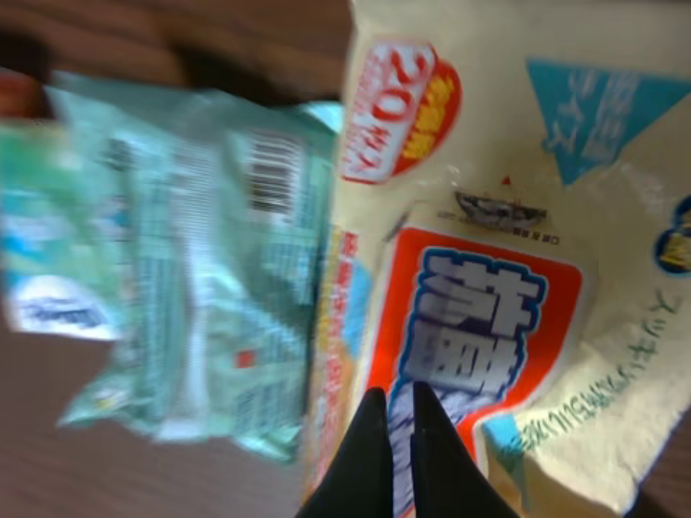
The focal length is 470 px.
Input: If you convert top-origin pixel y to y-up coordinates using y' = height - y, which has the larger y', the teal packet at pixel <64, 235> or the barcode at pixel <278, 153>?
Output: the barcode
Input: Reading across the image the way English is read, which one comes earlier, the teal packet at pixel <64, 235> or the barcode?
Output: the teal packet
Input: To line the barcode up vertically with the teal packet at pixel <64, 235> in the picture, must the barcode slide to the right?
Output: no
